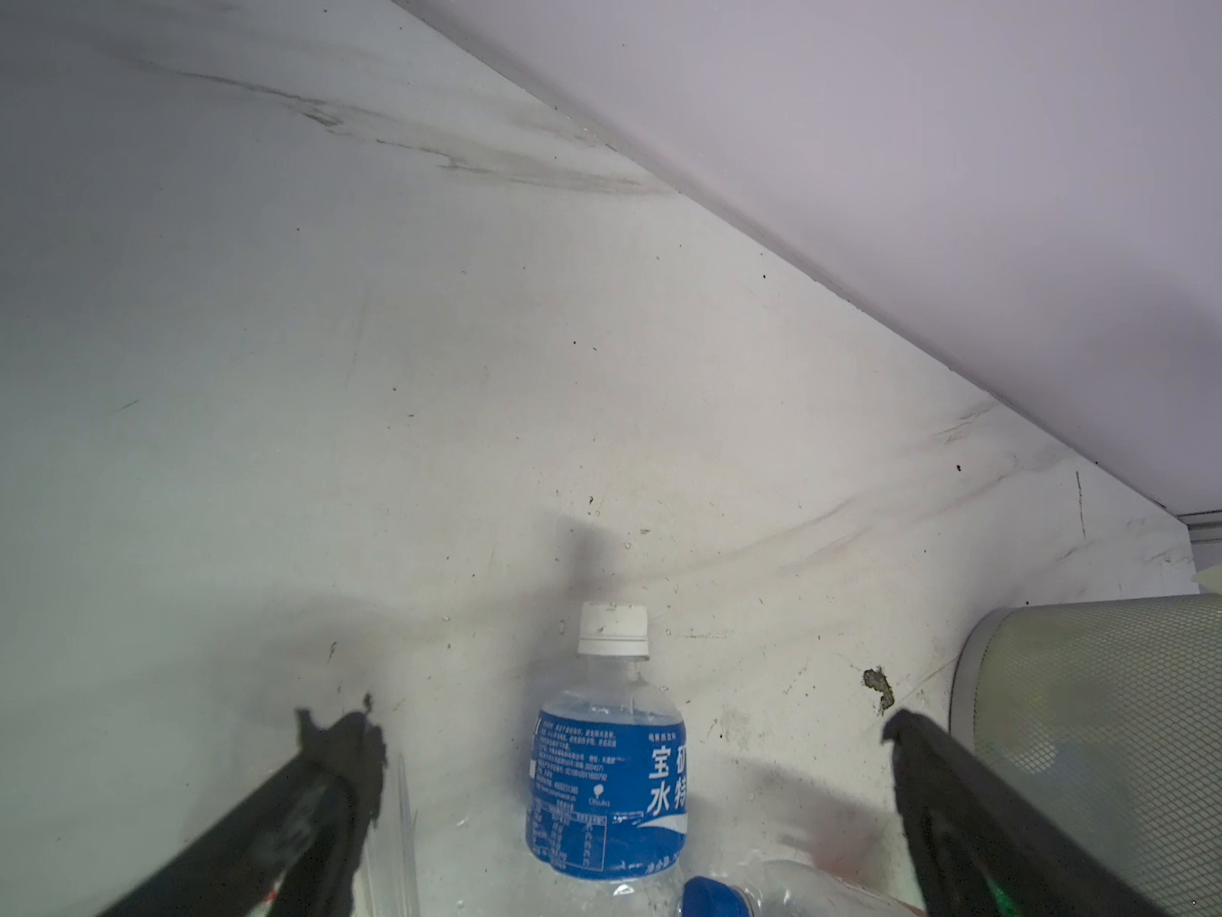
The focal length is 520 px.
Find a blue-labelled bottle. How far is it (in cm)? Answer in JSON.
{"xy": [611, 785], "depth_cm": 18.6}
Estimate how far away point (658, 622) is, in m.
0.28
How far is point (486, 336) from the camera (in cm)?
26.6
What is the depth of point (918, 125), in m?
0.32
